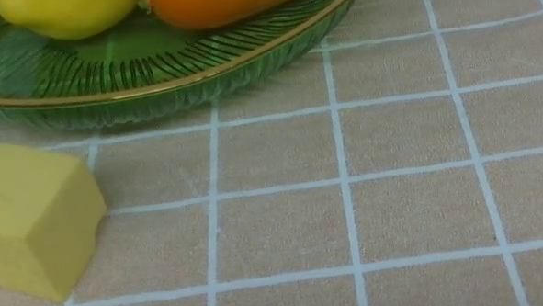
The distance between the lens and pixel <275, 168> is 12.1 inches.
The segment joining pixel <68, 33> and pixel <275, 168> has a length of 4.4 inches.
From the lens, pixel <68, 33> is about 13.9 inches away.
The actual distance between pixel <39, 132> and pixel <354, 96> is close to 5.1 inches.
